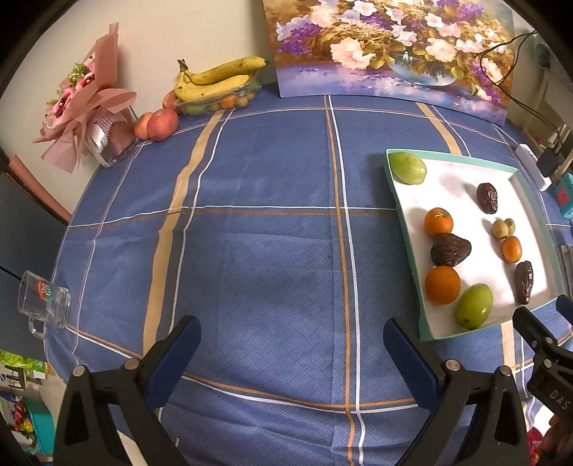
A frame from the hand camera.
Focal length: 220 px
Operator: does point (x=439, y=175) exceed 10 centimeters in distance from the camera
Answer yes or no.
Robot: yes
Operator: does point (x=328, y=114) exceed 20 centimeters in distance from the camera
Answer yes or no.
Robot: yes
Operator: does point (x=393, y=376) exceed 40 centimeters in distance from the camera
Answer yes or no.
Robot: no
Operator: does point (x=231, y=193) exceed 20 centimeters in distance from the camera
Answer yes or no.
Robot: yes
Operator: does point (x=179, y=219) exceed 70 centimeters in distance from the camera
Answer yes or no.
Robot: no
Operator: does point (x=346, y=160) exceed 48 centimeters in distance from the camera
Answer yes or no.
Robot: no
